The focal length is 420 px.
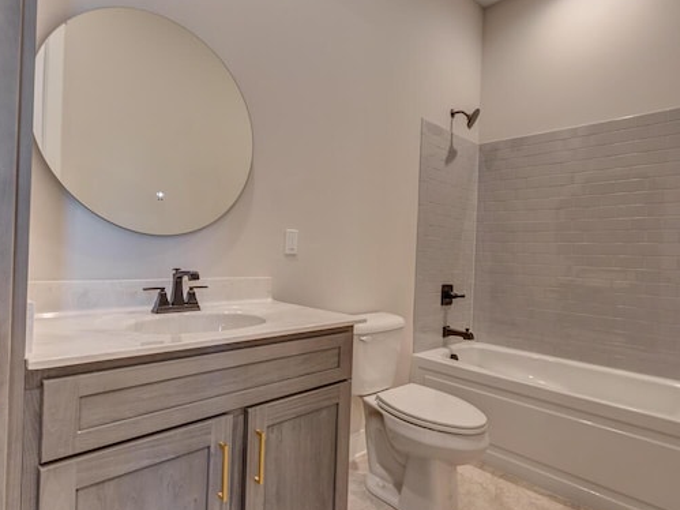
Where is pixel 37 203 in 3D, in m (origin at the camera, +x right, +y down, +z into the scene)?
(-0.90, -0.15, 1.23)

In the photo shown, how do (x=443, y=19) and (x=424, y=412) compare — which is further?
(x=443, y=19)

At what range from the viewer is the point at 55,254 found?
126 centimetres

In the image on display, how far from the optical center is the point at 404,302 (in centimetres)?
250

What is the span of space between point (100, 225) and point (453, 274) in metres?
2.17

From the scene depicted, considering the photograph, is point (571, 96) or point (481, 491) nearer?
point (481, 491)

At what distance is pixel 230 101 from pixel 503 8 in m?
2.34

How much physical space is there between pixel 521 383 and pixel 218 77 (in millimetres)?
2010

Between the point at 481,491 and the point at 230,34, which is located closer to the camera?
the point at 230,34

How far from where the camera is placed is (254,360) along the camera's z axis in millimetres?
1128

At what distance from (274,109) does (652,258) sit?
2155 millimetres

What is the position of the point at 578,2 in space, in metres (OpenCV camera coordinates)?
(1.47, -1.57, 2.62)

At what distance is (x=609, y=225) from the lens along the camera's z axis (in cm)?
247

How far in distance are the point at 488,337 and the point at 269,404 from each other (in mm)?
2188

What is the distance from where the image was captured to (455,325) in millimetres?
2901

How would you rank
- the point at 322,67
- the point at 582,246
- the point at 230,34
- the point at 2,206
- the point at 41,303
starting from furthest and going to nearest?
the point at 582,246, the point at 322,67, the point at 230,34, the point at 41,303, the point at 2,206

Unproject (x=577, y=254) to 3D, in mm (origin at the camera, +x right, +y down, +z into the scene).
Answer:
(1439, -5, 2583)

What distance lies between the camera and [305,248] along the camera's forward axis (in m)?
1.96

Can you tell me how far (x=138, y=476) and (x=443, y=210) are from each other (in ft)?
7.53

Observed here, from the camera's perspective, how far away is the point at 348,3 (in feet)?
6.93

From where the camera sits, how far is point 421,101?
257 cm

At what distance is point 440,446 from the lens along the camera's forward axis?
5.31ft

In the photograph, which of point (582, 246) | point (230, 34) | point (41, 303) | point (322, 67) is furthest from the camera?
point (582, 246)
